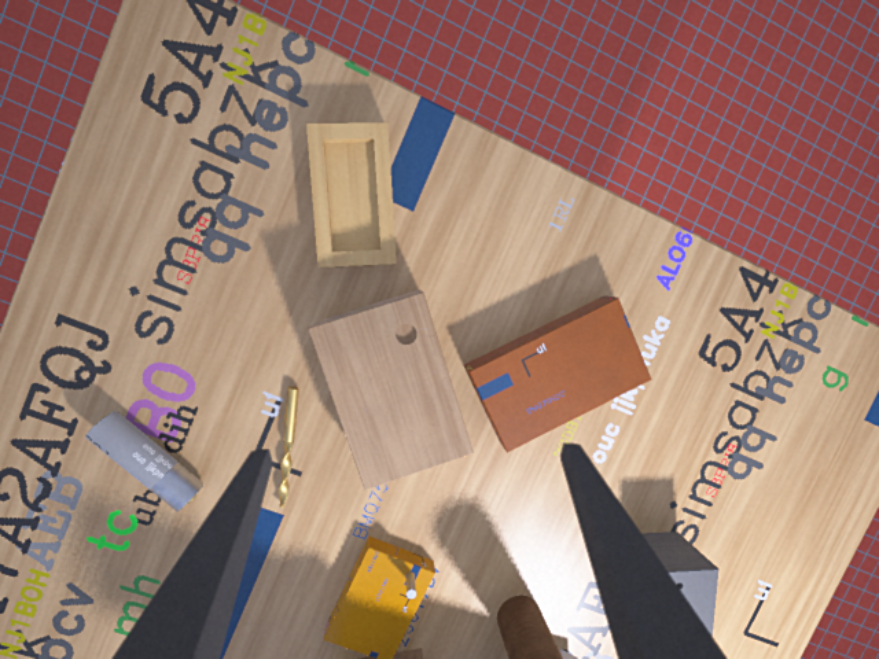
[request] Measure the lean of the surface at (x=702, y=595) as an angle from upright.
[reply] 90°
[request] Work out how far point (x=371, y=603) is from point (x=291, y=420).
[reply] 0.134 m
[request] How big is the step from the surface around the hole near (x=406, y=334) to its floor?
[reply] 0.004 m
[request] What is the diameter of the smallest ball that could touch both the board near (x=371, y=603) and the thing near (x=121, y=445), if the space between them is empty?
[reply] 0.112 m
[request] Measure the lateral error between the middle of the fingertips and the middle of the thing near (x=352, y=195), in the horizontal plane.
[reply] 0.102 m
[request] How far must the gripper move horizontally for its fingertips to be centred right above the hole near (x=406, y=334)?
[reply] 0.018 m
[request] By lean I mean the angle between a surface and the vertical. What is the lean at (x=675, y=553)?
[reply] 0°
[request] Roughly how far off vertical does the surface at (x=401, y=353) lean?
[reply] 90°
